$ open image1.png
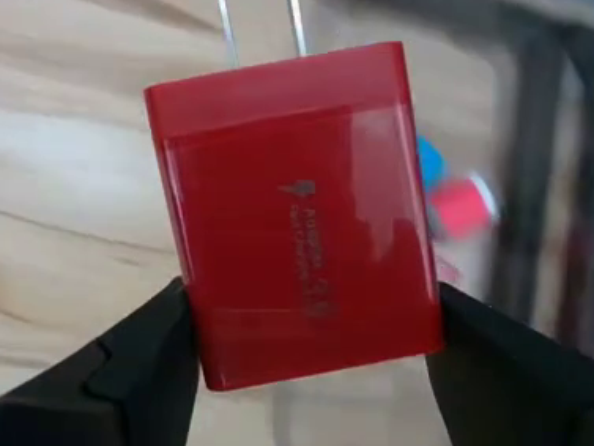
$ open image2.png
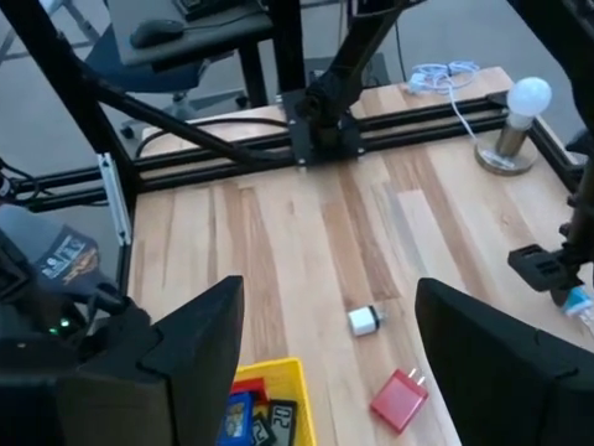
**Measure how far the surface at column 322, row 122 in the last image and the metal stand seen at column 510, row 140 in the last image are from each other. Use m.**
~0.314 meters

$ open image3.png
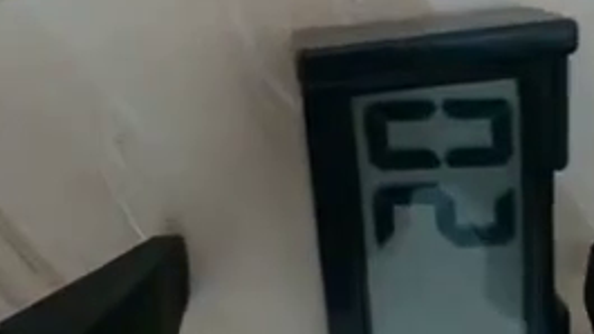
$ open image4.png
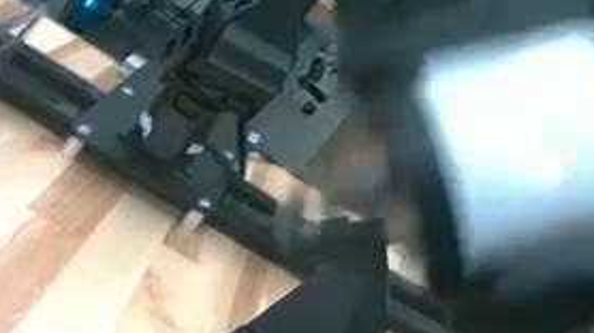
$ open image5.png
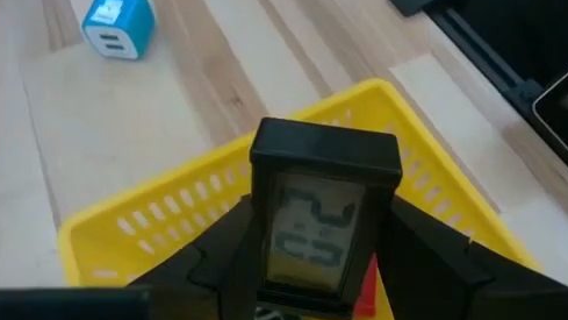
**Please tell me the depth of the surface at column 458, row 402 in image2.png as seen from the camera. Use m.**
~0.084 meters

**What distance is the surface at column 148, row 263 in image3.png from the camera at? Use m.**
~0.095 meters

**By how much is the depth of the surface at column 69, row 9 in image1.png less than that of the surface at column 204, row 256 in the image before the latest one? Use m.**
0.319 meters

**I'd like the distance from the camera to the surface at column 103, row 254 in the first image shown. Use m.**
~0.264 meters

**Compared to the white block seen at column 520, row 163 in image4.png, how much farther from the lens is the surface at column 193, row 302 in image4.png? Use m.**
~0.420 meters

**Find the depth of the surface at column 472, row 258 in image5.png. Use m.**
~0.067 meters

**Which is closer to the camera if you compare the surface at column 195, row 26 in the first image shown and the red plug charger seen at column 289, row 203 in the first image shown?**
The red plug charger seen at column 289, row 203 in the first image shown

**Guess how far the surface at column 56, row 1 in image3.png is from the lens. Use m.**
~0.093 meters

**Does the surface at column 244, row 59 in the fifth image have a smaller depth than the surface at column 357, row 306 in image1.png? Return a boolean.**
False

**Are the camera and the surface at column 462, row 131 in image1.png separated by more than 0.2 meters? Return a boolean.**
True

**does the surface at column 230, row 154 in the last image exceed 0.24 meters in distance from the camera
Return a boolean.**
False

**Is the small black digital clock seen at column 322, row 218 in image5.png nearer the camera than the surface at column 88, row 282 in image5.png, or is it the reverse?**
The small black digital clock seen at column 322, row 218 in image5.png

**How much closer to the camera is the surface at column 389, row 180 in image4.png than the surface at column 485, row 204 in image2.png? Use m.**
0.543 meters

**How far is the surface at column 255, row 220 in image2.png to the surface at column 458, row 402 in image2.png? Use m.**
~0.602 meters

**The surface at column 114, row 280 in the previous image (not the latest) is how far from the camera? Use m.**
~0.501 meters

